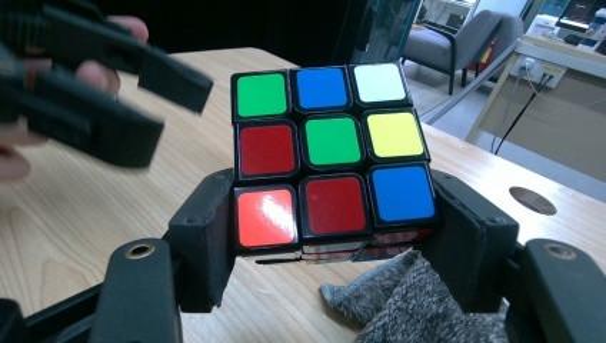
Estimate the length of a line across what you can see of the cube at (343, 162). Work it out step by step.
True size ≈ 5.1 cm
Edge pixels: (234, 170), (428, 157)
Size in the image = √((428 - 234)² + (170 - 157)²) = 194 px
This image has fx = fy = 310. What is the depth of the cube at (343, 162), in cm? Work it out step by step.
Distance from the camera = focal length × true size / size in the image = 310 × 5.1 / 194 = 8.1 cm
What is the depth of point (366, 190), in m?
0.08
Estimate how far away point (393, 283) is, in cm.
20.5
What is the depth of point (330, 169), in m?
0.08
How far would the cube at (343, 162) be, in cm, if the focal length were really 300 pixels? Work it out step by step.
Distance from the camera = focal length × true size / size in the image = 300 × 5.1 / 194 = 7.9 cm
